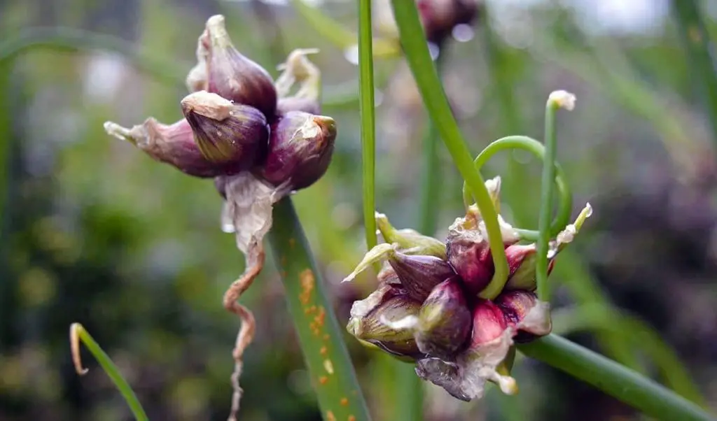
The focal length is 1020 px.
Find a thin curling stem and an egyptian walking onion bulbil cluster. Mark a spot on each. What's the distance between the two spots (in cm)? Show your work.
Thin curling stem: pixel (547, 188), depth ~ 19.4 cm
Egyptian walking onion bulbil cluster: pixel (454, 302), depth ~ 19.9 cm
Offset in the image plane ~ 2.8 cm
Depth offset = 19.9 - 19.4 = 0.5 cm
Distance = sqrt(offset in the image plane**2 + depth offset**2) = sqrt(2.8**2 + 0.5**2) = 2.8 cm
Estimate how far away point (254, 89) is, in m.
0.224
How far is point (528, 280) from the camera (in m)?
0.204
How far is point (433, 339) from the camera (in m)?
0.195
